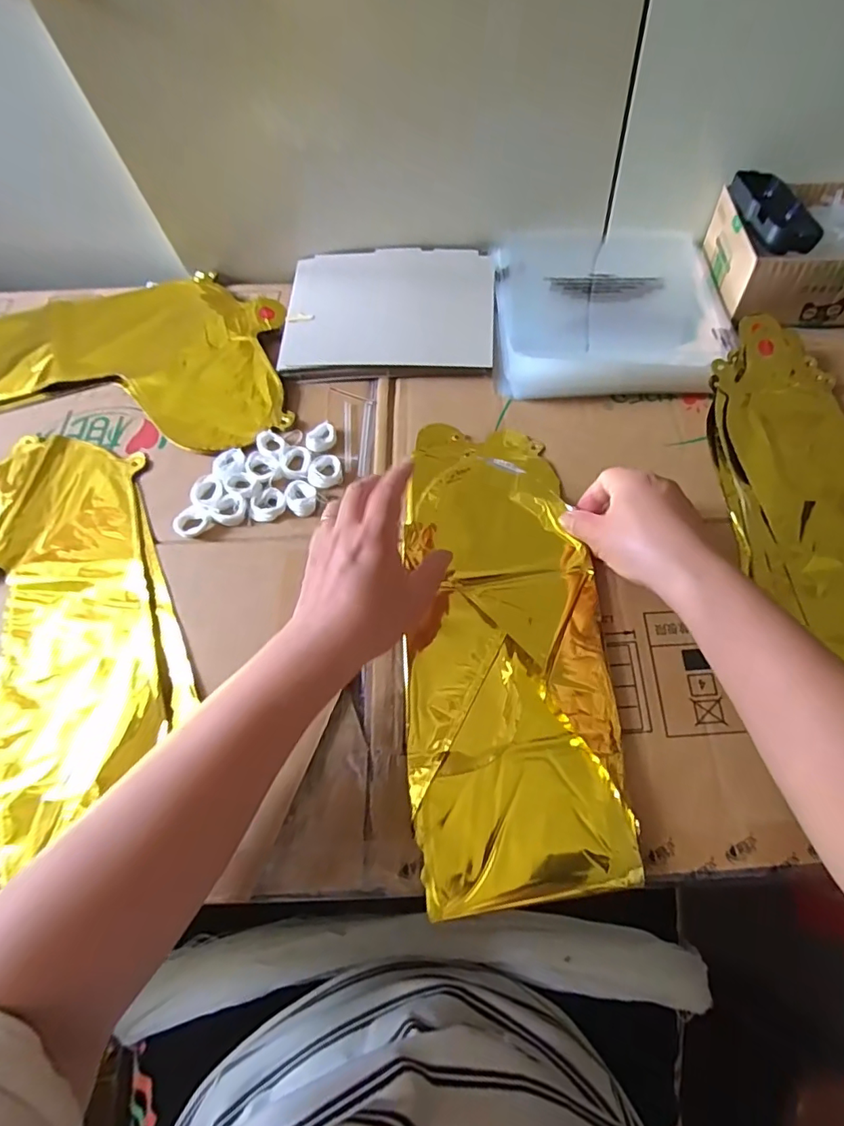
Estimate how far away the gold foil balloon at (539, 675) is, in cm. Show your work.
Edges: (457, 429), (539, 902)
Real size ≈ 35.4 cm
Apparent size = sqrt((539 - 457)^2 + (902 - 429)^2) = 480 px
Focal length ≈ 520 px
Depth = focal length * real size / apparent size = 520 * 35.4 / 480 = 38.4 cm
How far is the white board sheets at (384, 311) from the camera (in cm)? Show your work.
Edges: (287, 313), (492, 308)
Real size ≈ 20.5 cm
Apparent size = sqrt((492 - 287)^2 + (313 - 308)^2) = 205 px
Depth = focal length * real size / apparent size = 520 * 20.5 / 205 = 52.0 cm
